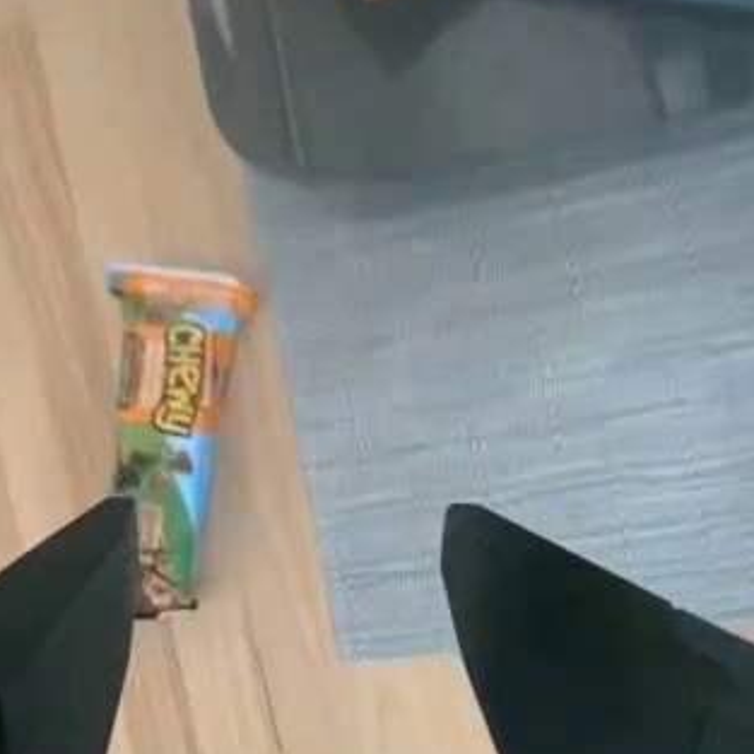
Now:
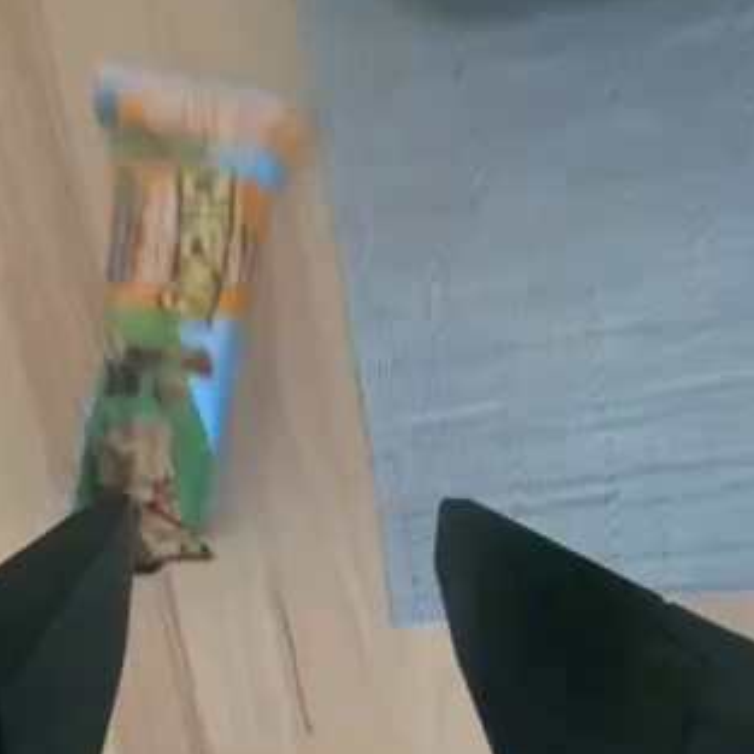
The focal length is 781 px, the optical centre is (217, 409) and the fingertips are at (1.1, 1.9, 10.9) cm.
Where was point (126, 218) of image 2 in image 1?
[130, 362]
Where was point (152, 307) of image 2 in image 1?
[148, 424]
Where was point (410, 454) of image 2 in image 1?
[347, 527]
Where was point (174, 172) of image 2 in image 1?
[163, 328]
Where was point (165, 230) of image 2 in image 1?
[156, 370]
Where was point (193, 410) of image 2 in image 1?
[179, 498]
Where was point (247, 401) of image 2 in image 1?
[222, 492]
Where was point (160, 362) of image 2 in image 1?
[154, 463]
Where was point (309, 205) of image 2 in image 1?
[263, 349]
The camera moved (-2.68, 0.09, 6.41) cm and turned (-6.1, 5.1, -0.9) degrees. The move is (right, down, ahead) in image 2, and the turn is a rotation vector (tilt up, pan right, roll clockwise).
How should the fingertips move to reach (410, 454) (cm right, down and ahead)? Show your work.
Same point in image 1: (347, 527)
Lens distortion: small
Corrected for the turn = (347, 527) rotated by (6.1, -5.1, 0.9) degrees = (274, 444)
Shift in x = 274 - 410 = -136 px
Pixels from centre = 274 - 217 = 57 px
Depth = (focal length × move right - pixels from centre × move ahead) / shift = (781 × (-2.68) - 57 × 6.41) / (-136) = (-2093.08 - 365.37) / (-136) = -2458.45 / (-136) = 18.1 cm
Right of the camera = (x - centre x) × depth / focal length = (410 - 217) × 18.1 / 781 = 4.5 cm
Down from the camera = (y - centre y) × depth / focal length = (454 - 409) × 18.1 / 781 = 1.0 cm
Offset = (right, down, depth) - fingertips = (4.5, 1.0, 18.1) - (1.1, 1.9, 10.9) = (3.4, -0.9, 7.2) cm
Between the fingers? no
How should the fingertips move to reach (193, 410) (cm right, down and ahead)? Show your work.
Same point in image 1: (179, 498)
Lens distortion: small
Corrected for the turn = (179, 498) rotated by (6.1, -5.1, 0.9) degrees = (108, 414)
Shift in x = 108 - 193 = -85 px
Pixels from centre = 108 - 217 = -109 px
Depth = (focal length × move right - pixels from centre × move ahead) / shift = (781 × (-2.68) - (-109) × 6.41) / (-85) = (-2093.08 - (-698.69)) / (-85) = -1394.39 / (-85) = 16.4 cm
Right of the camera = (x - centre x) × depth / focal length = (193 - 217) × 16.4 / 781 = -0.5 cm
Down from the camera = (y - centre y) × depth / focal length = (410 - 409) × 16.4 / 781 = 0.0 cm
Offset = (right, down, depth) - fingertips = (-0.5, 0.0, 16.4) - (1.1, 1.9, 10.9) = (-1.6, -1.9, 5.5) cm
Between the fingers? no
